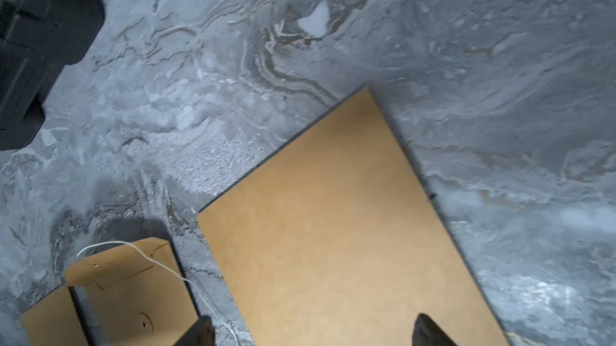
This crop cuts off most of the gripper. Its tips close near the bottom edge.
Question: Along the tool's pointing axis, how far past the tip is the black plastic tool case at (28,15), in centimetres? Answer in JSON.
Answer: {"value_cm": 18.1}

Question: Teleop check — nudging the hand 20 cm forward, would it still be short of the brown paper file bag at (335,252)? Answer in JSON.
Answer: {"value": false}

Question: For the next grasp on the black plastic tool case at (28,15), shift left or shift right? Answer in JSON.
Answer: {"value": "left"}

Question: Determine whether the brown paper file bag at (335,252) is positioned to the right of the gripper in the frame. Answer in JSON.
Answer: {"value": true}

